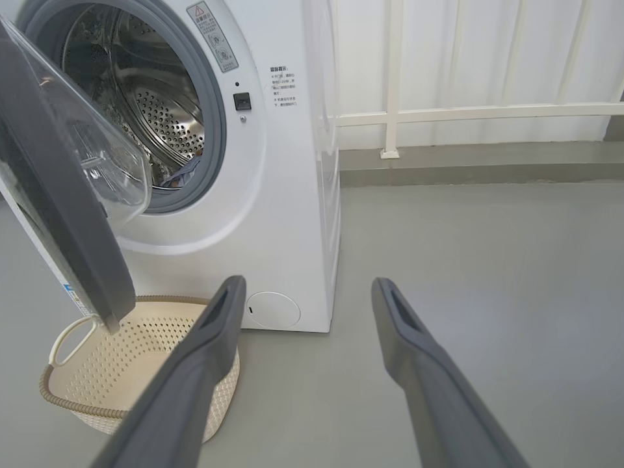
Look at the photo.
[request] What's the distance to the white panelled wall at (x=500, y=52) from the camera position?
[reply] 1057mm
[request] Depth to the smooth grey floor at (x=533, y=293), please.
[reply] 686mm
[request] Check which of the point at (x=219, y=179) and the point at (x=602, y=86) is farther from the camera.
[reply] the point at (x=602, y=86)
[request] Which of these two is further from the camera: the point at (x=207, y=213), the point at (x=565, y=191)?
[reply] the point at (x=565, y=191)
